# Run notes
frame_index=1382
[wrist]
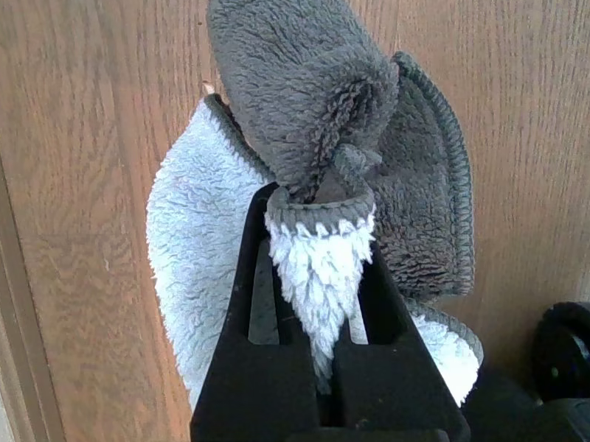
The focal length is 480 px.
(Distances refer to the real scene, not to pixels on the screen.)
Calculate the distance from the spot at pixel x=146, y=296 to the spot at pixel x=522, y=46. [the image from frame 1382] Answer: ~17.5 inches
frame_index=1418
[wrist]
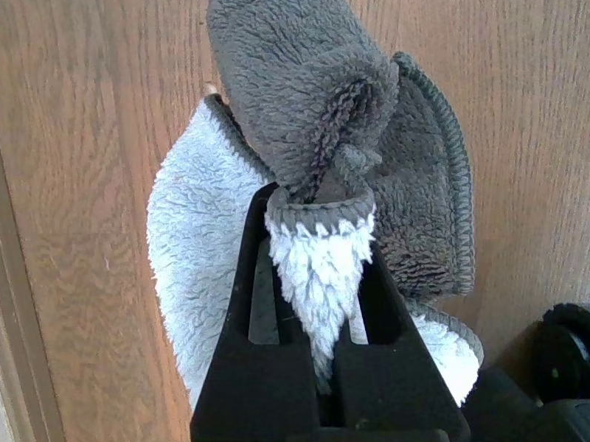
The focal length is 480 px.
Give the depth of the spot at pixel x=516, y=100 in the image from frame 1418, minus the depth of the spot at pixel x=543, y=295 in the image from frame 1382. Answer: -3.6 inches
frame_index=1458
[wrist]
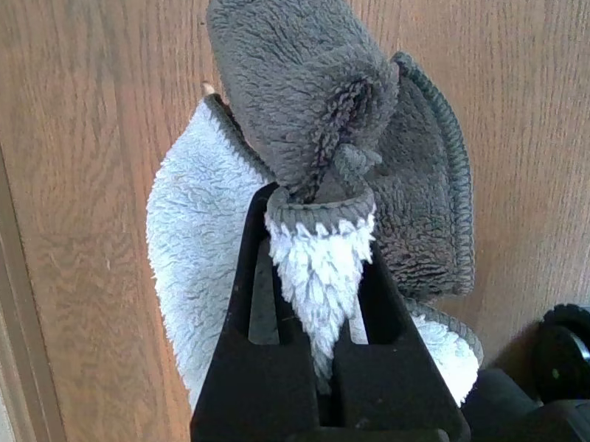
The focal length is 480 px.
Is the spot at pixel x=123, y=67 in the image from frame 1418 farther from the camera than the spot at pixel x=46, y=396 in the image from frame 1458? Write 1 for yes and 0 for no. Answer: 0
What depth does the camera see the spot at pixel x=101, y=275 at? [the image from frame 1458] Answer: ~19.9 inches
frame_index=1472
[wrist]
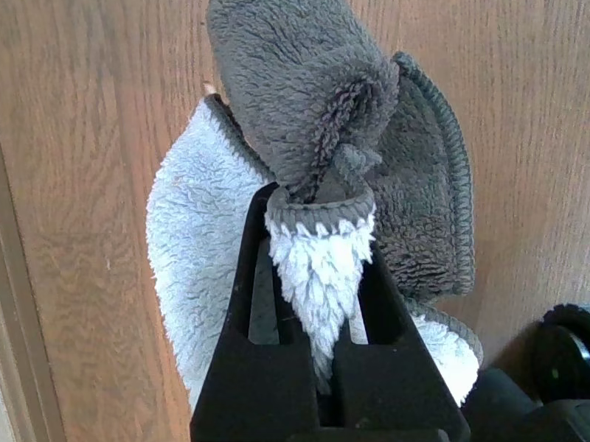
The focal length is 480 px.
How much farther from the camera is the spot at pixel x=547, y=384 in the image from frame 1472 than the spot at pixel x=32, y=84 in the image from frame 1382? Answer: 4.2 inches
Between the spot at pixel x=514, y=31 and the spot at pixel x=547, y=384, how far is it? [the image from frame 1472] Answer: ~14.1 inches
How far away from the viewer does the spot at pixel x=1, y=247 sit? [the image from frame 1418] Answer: ~17.5 inches
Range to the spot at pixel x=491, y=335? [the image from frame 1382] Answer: ~22.5 inches
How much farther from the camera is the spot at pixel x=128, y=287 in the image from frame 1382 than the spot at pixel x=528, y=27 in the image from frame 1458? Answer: 3.0 inches
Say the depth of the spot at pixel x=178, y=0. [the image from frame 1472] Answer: ~15.9 inches
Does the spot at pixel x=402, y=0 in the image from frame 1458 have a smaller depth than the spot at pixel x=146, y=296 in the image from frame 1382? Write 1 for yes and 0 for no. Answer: 1
